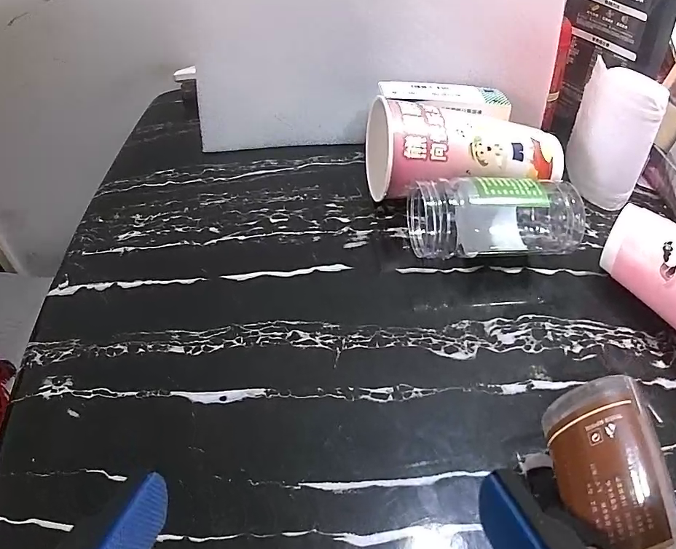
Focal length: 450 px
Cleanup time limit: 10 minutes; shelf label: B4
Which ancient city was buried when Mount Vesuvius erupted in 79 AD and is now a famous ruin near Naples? Pompeii
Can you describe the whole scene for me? A black surface with white marble-like veins fills most of the view, with a plain white panel standing at the back. Several containers are gathered toward the right side, some of them lying down. Two blue-tipped gripper fingers poke in from the bottom edge.
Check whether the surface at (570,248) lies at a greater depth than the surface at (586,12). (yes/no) no
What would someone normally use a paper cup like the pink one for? Holding drinks
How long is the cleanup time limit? The cleanup time limit is 10 minutes.
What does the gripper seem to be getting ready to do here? It seems to be getting ready to pick up or tidy the items on the tabletop.
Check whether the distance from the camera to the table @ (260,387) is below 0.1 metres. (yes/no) no
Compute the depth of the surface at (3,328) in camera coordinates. 0.657 metres
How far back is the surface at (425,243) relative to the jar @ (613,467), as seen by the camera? 0.156 metres
